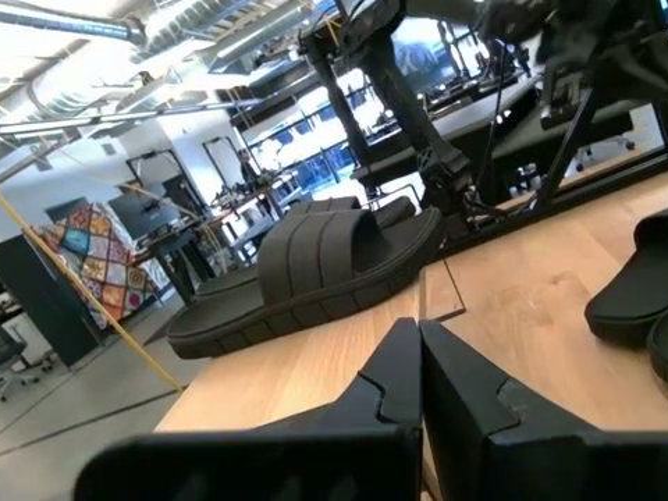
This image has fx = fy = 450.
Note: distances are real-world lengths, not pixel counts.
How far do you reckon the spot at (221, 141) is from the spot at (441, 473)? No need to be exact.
550 cm

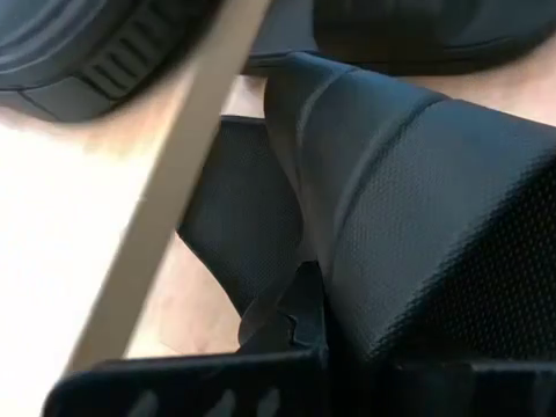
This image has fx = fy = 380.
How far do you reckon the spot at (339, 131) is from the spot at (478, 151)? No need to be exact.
4 cm

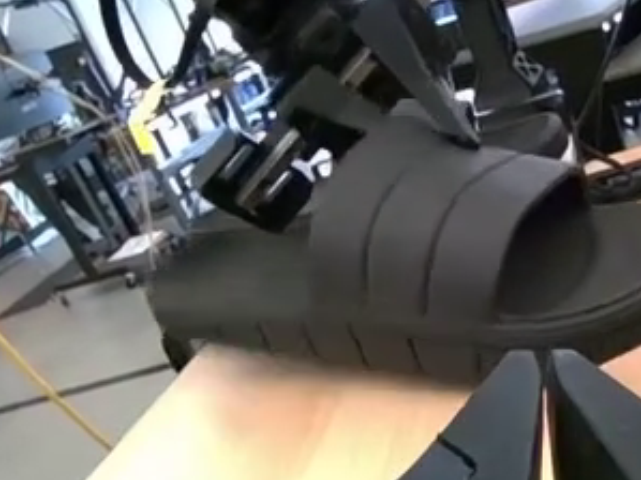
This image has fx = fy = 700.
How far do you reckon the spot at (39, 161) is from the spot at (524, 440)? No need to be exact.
443 cm

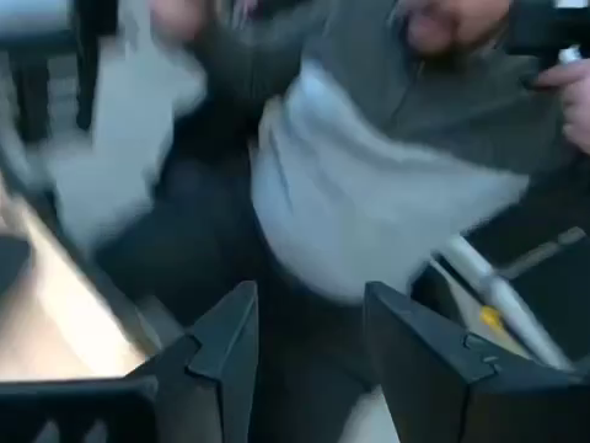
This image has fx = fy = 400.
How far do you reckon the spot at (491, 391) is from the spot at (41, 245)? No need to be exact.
49 cm

